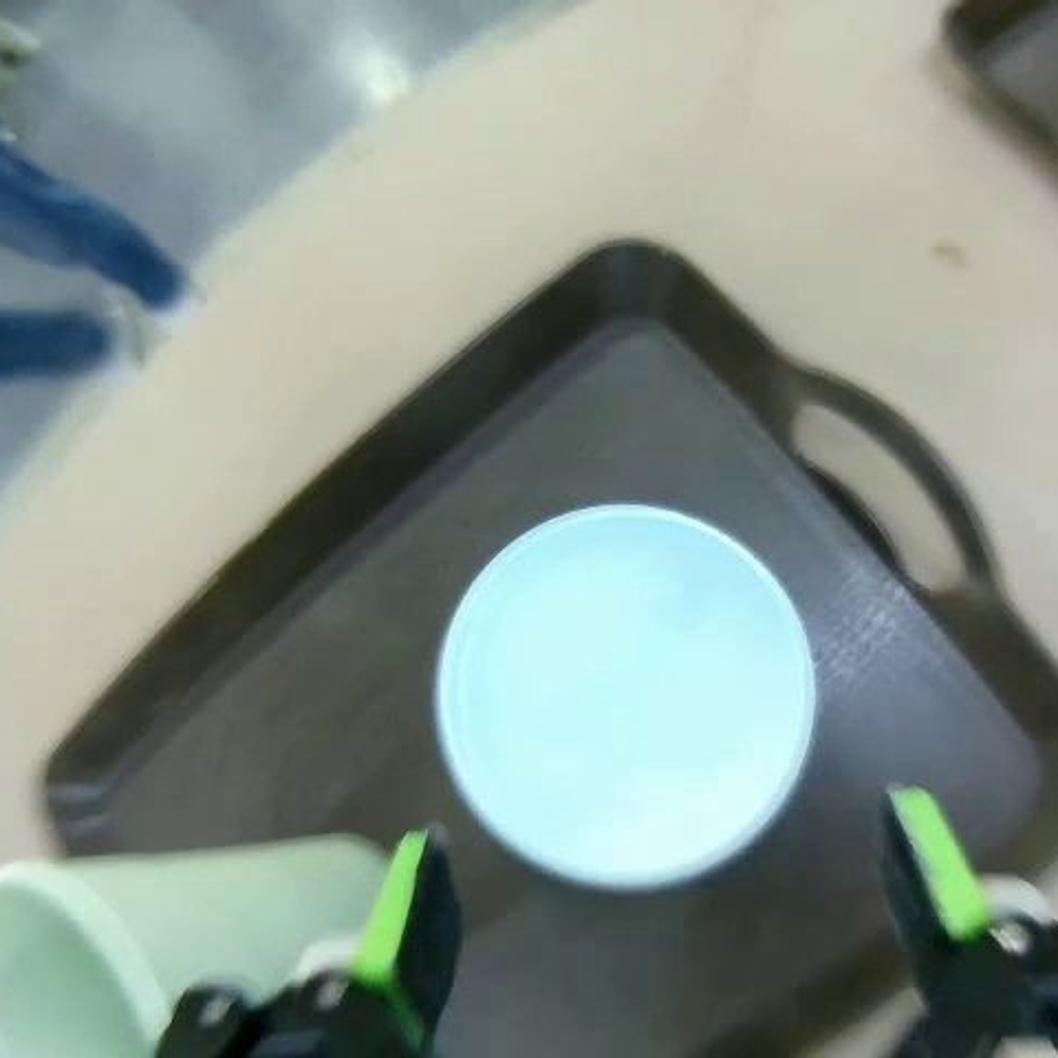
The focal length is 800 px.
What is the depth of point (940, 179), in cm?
30.3
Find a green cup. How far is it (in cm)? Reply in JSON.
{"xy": [80, 953], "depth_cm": 18.6}
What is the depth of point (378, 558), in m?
0.316
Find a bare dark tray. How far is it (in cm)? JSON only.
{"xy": [272, 717], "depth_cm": 31.4}
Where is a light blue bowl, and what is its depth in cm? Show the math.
Location: (624, 677)
Edges: (625, 505), (625, 887)
Span in pixels = 887 - 505 = 382 px
True span: about 11.5 cm
Distance from the camera = focal length * true span / span in pixels = 800 * 11.5 / 382 = 24.1 cm
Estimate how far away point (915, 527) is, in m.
0.282
